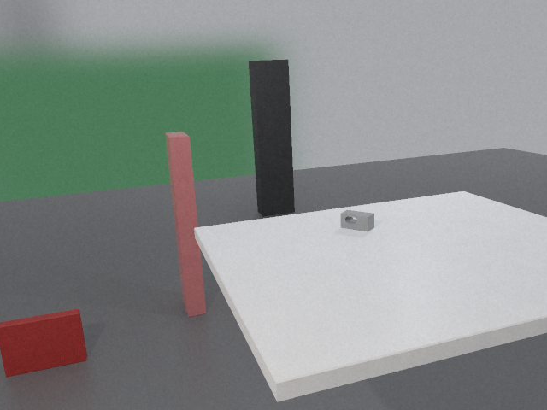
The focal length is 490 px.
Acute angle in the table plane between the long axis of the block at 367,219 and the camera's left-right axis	36°
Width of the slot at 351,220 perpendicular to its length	1.6 centimetres
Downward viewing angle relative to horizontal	15°
